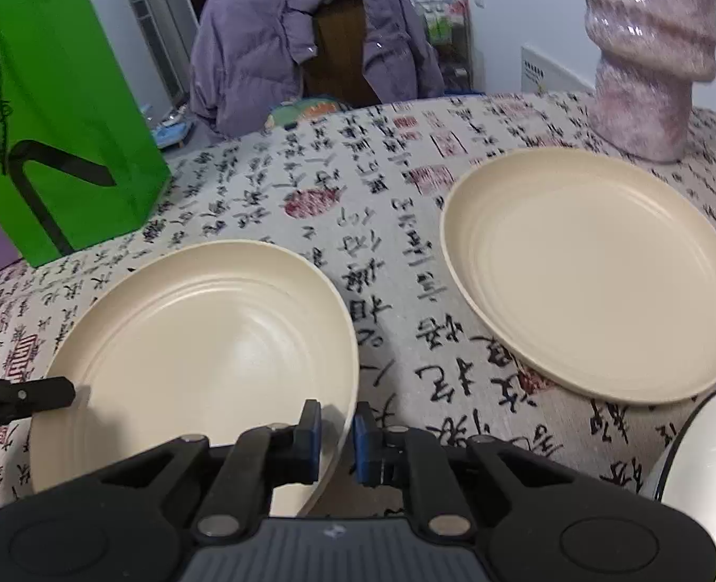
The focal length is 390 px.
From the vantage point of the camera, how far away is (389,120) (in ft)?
1.214

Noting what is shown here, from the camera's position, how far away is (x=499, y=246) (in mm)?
231

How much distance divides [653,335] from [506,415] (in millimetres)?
103

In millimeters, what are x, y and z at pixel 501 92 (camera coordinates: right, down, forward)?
(574, -792, 1347)

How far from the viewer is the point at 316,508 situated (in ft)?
0.468

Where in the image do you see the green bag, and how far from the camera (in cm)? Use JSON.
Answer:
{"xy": [44, 121], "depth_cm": 22.4}

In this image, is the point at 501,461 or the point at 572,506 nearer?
the point at 572,506

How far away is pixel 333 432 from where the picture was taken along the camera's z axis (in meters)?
0.139

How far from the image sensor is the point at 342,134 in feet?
1.185

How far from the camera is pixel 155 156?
1.152 feet

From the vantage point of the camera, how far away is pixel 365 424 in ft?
0.352

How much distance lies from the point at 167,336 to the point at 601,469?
0.233 m

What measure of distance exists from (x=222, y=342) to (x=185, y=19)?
450.7 cm

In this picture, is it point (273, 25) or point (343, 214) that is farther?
point (273, 25)

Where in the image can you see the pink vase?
(652, 42)

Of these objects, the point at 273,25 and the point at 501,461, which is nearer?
the point at 501,461

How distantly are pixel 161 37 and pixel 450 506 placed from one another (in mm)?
3941

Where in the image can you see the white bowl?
(704, 453)

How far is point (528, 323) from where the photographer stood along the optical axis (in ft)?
0.630

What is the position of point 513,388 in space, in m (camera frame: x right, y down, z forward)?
(0.074, 0.045, 0.171)
